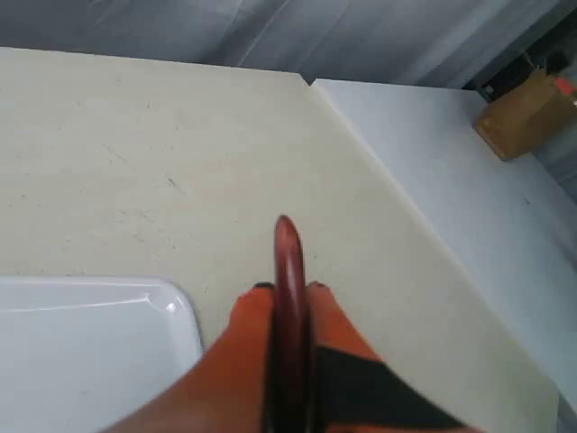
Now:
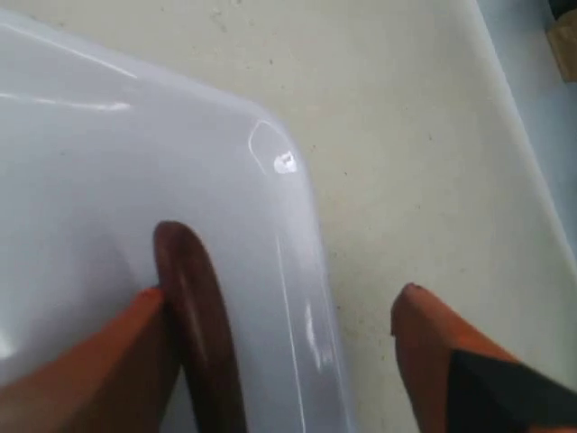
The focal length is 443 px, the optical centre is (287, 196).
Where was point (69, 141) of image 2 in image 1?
[55, 320]
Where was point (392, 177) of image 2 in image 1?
hidden
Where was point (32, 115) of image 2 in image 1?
[39, 313]
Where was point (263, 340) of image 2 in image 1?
hidden
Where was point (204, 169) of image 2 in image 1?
[122, 317]
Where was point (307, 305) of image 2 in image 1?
hidden
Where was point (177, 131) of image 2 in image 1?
[107, 303]
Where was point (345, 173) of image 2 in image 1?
[224, 299]
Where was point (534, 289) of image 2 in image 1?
[428, 348]
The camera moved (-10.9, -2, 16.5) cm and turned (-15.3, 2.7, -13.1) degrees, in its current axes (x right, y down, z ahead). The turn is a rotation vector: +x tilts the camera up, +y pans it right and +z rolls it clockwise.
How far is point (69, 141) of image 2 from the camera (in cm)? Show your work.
Same point in image 1: (55, 320)
Lens distortion: small
With the camera's turn undone = (55, 320) rotated by (15.3, -2.7, 13.1) degrees = (24, 143)
Shift in x = 24 - 69 = -45 px
Pixels from centre = 24 - 287 = -263 px
Depth = (focal length · move right - pixels from centre · move ahead) / shift = (443 · (-10.9) - (-263) · 16.5) / (-45) = (-4828.7 - (-4339.5)) / (-45) = -489.2 / (-45) = 10.9 cm
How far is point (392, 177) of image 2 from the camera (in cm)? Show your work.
Same point in image 1: hidden, so can't triangulate
Estimated depth ≈ 25.8 cm
